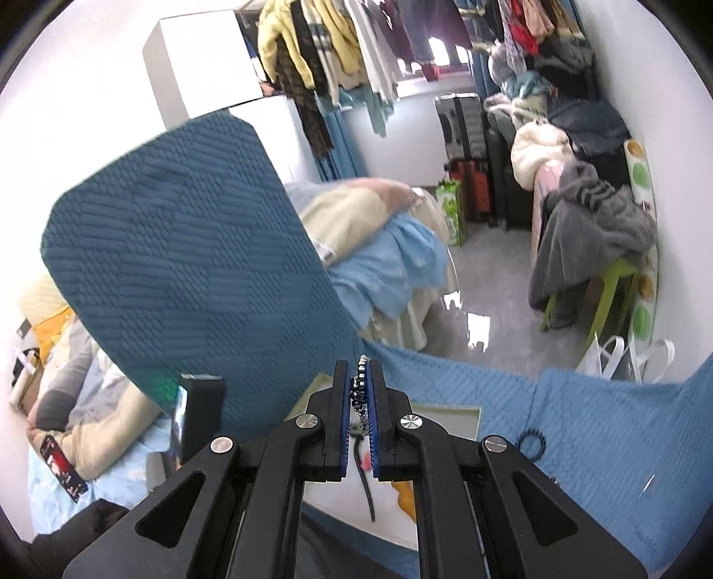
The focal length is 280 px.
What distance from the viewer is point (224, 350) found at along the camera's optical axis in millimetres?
314

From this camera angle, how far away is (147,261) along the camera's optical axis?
23.7 cm

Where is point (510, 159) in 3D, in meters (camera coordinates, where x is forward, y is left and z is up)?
(1.151, -0.835, 0.733)

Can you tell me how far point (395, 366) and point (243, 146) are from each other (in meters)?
0.441

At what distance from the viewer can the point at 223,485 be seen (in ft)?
0.162

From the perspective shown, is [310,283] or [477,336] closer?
[310,283]

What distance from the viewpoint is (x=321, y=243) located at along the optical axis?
0.520 metres

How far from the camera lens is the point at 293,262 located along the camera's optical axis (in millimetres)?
406

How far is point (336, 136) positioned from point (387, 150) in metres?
0.462

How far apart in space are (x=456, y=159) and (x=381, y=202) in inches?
43.57

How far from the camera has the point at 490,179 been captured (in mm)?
1329

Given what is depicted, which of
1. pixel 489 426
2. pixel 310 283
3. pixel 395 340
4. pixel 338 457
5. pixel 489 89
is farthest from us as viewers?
pixel 489 89

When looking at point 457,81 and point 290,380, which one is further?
point 457,81

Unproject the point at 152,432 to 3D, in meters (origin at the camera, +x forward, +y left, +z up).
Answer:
(0.304, 0.318, -0.215)

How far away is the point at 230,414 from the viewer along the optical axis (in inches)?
12.71

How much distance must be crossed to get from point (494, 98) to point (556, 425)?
5.632 ft

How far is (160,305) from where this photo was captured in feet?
0.811
